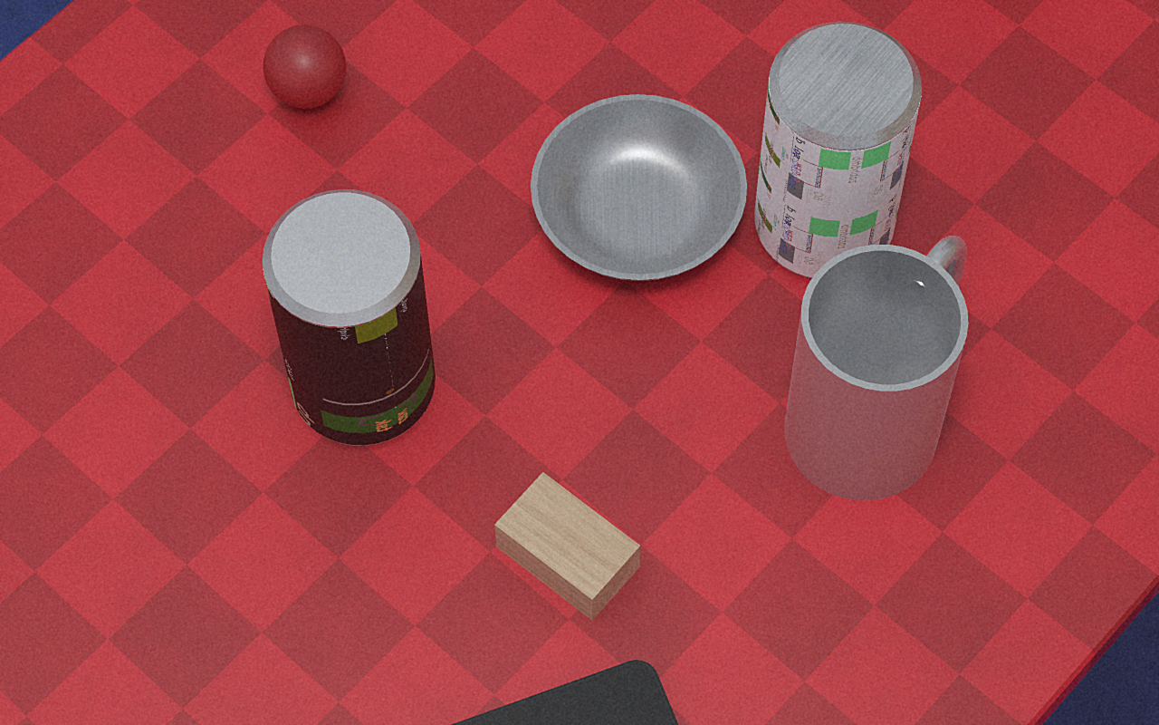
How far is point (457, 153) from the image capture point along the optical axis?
124.7 cm

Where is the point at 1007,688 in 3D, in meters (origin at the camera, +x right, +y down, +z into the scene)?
(0.185, 0.140, 1.121)

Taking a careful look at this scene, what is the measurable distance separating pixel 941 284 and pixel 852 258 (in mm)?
39

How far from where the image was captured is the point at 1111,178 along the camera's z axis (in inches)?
48.75

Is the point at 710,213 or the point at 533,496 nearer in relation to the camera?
the point at 533,496

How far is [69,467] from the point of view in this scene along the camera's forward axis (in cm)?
117.1

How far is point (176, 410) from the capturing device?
46.63 inches

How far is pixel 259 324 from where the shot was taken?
47.42 inches

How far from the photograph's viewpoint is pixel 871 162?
1.12 metres

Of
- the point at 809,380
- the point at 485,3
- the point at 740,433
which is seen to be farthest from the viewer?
the point at 485,3

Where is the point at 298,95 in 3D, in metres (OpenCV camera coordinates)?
(-0.133, -0.127, 1.233)

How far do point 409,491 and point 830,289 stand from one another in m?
0.21

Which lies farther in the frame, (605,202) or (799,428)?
(605,202)

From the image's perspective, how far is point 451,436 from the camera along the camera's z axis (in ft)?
3.86

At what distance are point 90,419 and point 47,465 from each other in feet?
0.10

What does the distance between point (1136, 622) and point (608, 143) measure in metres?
0.81

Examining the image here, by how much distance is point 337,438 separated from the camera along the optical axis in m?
1.17
